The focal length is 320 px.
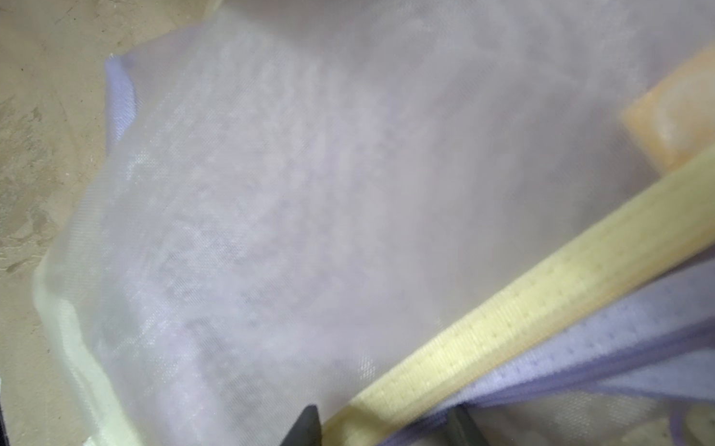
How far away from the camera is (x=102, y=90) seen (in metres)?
0.219

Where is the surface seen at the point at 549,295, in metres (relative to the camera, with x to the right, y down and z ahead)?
(0.050, 0.018, 0.080)

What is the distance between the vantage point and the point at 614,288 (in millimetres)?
76

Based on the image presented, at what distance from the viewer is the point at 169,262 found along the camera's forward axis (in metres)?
0.144

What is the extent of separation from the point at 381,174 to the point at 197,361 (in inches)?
3.87

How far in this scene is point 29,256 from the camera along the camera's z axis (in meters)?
0.195

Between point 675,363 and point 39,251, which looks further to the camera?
point 39,251

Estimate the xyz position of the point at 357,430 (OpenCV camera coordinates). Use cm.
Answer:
(0.0, 5.8, 9.4)

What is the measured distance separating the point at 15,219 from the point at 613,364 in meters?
0.304

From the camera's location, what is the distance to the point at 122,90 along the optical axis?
0.210 m

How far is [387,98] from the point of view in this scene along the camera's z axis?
4.20 inches

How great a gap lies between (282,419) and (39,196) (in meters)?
0.205

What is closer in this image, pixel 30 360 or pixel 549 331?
pixel 549 331

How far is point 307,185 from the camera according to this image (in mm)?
113

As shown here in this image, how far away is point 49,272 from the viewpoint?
0.606ft

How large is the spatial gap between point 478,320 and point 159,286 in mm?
132

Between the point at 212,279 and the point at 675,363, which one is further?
the point at 212,279
